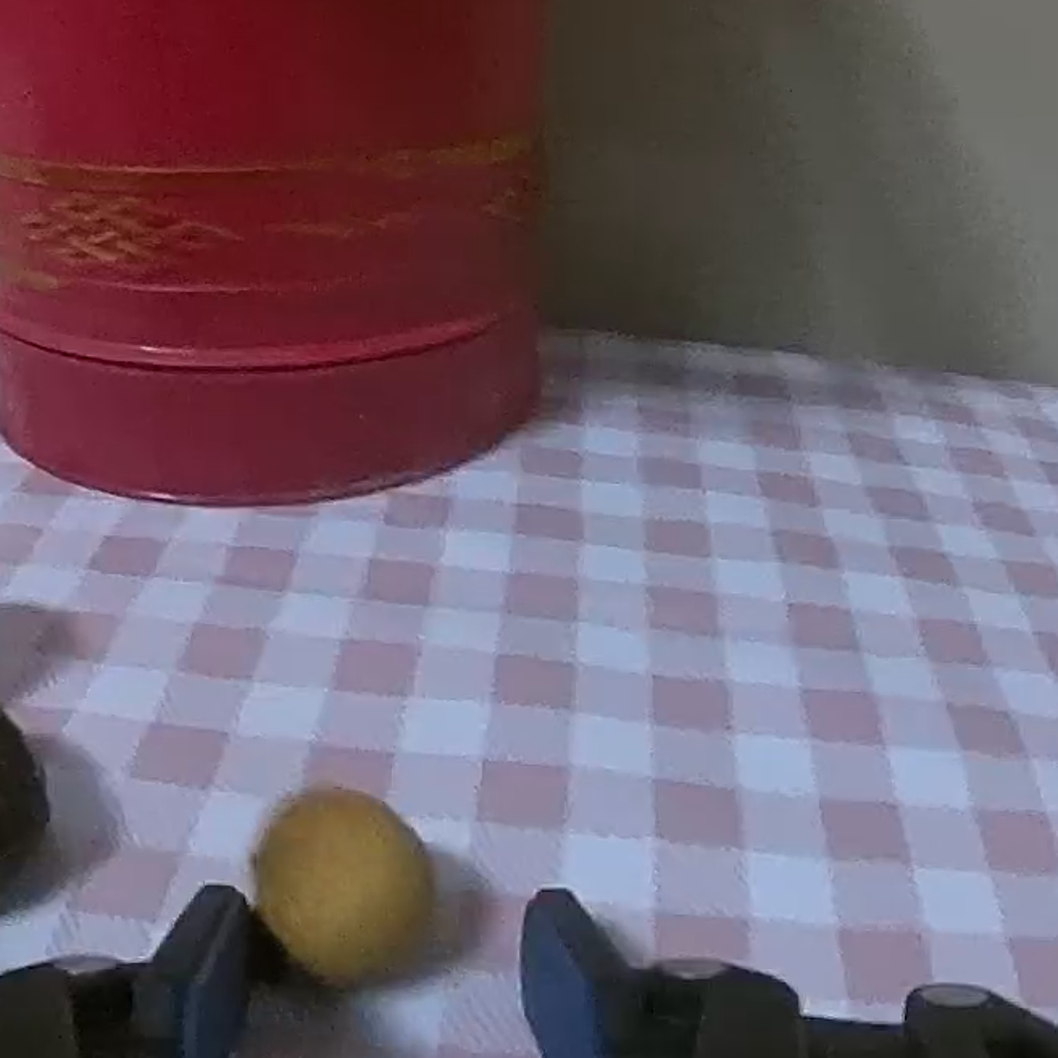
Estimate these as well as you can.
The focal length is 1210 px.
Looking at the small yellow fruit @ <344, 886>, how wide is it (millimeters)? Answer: 22 millimetres
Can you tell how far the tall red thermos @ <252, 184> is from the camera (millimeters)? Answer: 238 millimetres
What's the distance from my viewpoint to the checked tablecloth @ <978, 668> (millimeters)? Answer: 228 millimetres
